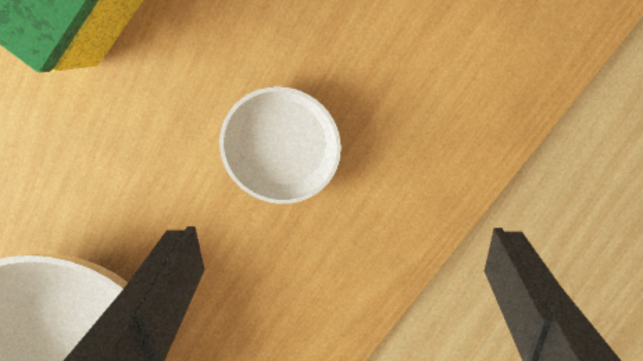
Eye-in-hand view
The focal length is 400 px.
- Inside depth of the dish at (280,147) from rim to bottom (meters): 0.008 m
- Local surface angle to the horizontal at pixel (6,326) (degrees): 40 degrees
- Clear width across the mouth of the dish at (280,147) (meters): 0.051 m
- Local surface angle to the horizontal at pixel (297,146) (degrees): 0 degrees
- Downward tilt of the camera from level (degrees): 70 degrees
